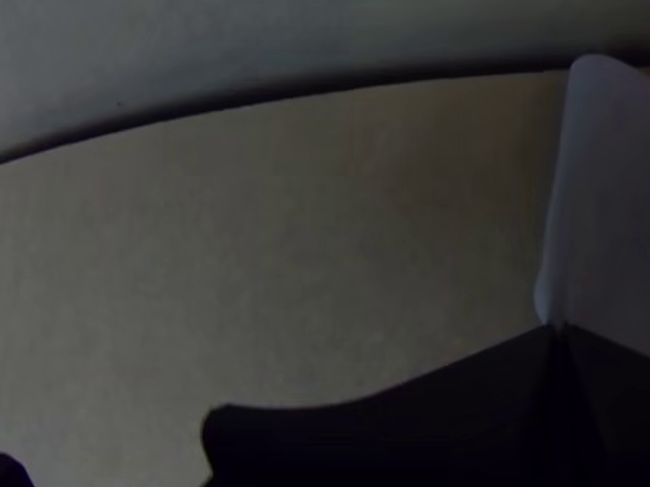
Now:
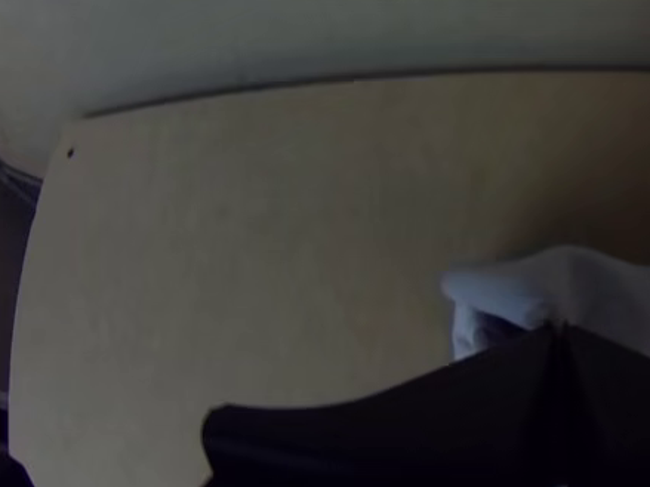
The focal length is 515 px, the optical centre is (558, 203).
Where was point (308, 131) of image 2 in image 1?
[180, 195]
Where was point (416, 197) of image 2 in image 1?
[348, 337]
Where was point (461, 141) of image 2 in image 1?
[428, 213]
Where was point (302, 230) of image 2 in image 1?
[178, 385]
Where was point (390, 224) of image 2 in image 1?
[306, 390]
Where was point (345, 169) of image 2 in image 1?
[231, 273]
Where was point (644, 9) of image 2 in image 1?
out of view
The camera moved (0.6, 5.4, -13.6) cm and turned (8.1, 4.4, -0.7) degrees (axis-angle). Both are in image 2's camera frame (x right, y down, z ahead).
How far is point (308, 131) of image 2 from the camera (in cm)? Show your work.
Match in image 1: (180, 195)
Lens distortion: too large to triangulate
Estimated depth ≈ 25.9 cm
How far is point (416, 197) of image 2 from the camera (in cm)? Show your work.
Match in image 1: (348, 337)
Lens distortion: too large to triangulate
Estimated depth ≈ 24.9 cm
